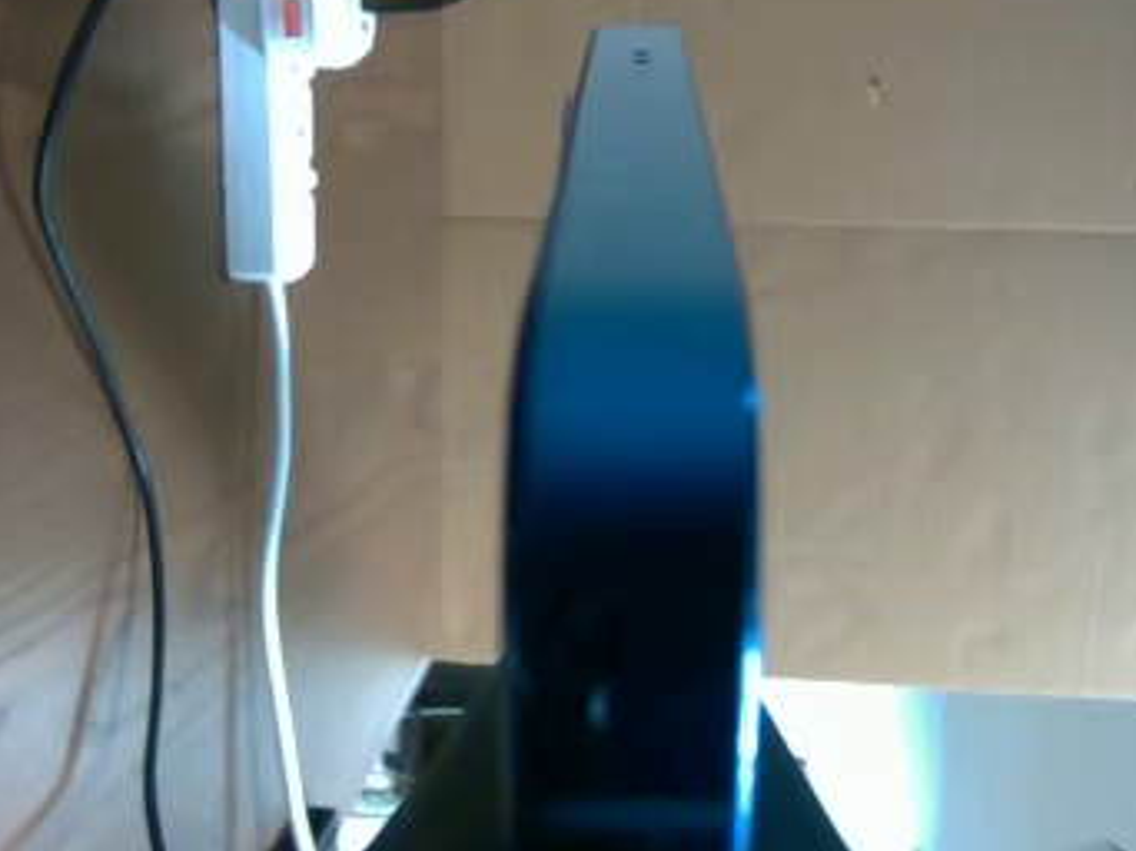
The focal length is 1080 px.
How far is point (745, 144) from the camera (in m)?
0.91
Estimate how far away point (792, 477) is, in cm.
95.3
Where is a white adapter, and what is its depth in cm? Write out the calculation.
Pixel: (300, 28)
Opposite edges: (221, 69), (350, 63)
Apparent span = √((350 − 221)² + (69 − 63)²) = 129 px
True span ≈ 5.8 cm
Distance = focal length × true span ÷ apparent span = 1080 × 5.8 ÷ 129 = 48.6 cm
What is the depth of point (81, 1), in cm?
38.5
